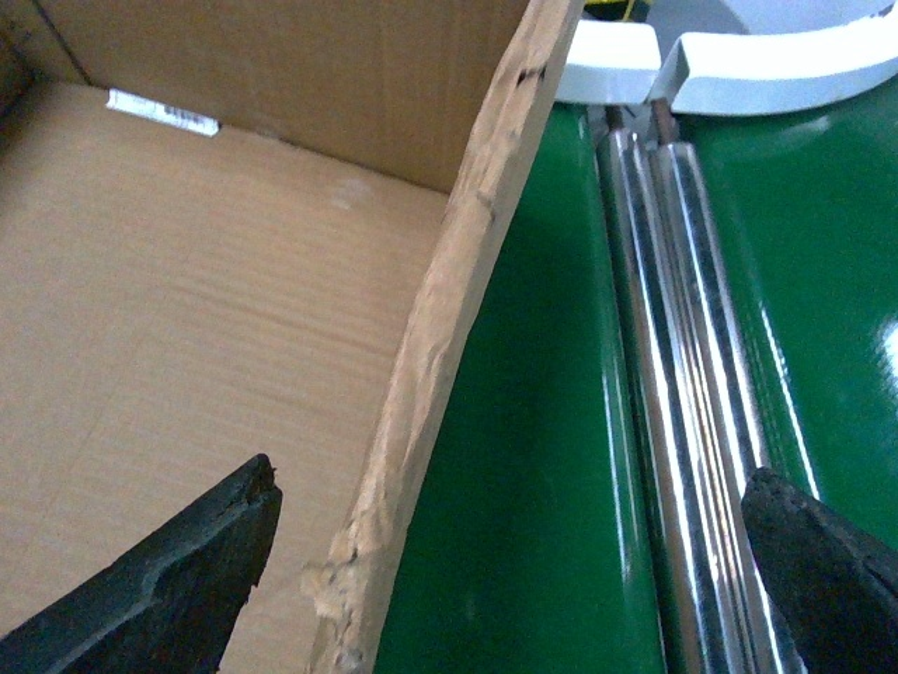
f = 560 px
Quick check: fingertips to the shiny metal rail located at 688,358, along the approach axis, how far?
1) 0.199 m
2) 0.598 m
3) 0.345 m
1
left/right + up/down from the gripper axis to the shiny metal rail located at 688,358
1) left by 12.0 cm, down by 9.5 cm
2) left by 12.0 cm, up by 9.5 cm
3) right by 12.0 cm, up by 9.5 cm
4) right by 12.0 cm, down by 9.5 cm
4
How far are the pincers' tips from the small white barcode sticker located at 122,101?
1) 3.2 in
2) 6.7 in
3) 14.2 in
3
